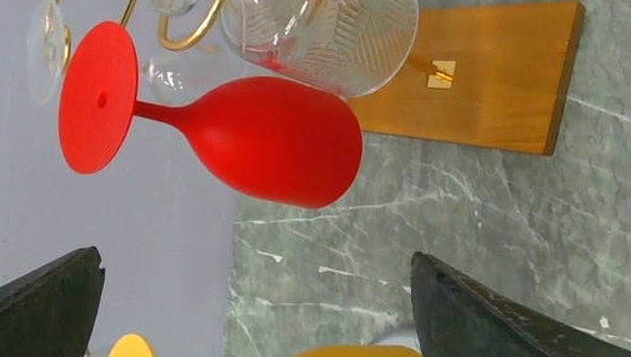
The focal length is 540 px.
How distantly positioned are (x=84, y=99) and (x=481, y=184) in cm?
34.7

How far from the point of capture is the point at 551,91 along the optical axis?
438 millimetres

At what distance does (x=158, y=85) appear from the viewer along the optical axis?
63.8 cm

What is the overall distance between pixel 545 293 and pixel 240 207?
0.398 m

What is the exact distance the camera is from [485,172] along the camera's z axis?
19.16 inches

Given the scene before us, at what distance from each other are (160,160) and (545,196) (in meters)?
0.423

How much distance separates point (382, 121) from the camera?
544 mm

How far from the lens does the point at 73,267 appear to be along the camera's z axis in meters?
0.125

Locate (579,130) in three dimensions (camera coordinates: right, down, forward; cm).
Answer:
(20.6, -3.7, 43.9)

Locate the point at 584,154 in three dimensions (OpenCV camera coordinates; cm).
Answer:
(20.7, -1.9, 43.4)

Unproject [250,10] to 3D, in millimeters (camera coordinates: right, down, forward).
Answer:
(-27, -68, 220)

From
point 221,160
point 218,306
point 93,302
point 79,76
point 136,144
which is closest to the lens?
point 93,302

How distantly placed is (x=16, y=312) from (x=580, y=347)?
3.84 inches

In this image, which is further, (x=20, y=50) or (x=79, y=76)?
(x=20, y=50)

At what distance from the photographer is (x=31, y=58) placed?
14.44 inches

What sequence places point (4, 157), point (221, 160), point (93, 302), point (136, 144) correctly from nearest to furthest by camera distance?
point (93, 302), point (221, 160), point (4, 157), point (136, 144)

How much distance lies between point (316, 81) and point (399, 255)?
31.0cm

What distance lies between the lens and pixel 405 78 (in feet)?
1.740

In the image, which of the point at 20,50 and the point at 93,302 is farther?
the point at 20,50

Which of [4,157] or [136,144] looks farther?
[136,144]

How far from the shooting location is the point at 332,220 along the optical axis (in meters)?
0.602

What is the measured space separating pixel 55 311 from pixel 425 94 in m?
0.444

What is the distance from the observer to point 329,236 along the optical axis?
0.603 meters
